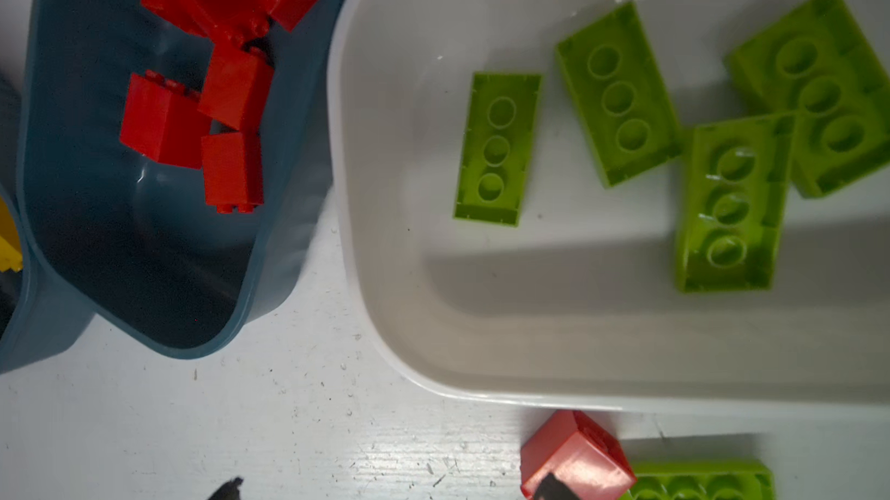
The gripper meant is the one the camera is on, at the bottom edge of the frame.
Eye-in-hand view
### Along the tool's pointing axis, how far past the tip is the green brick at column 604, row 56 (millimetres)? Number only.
119

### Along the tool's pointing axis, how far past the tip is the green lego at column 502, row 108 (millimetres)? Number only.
126

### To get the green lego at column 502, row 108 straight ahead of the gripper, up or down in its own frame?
up

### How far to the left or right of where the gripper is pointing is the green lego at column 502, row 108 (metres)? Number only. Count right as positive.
0.053

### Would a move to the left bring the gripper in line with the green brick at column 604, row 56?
no

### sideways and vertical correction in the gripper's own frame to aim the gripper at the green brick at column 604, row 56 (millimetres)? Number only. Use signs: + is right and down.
92, -100

